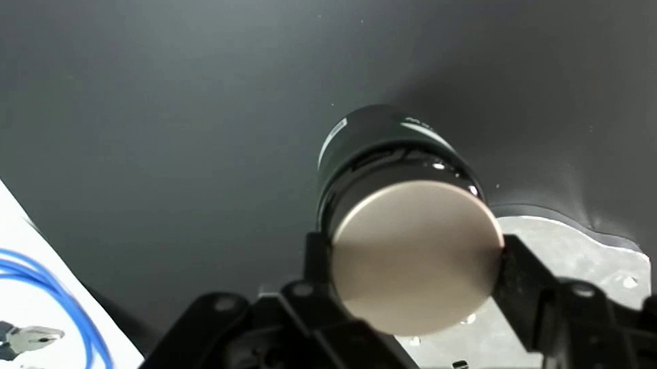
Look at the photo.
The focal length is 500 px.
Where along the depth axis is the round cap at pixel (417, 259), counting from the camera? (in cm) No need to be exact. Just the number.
16
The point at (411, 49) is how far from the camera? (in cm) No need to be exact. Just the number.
33
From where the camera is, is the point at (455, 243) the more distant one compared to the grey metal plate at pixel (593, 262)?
Nope.
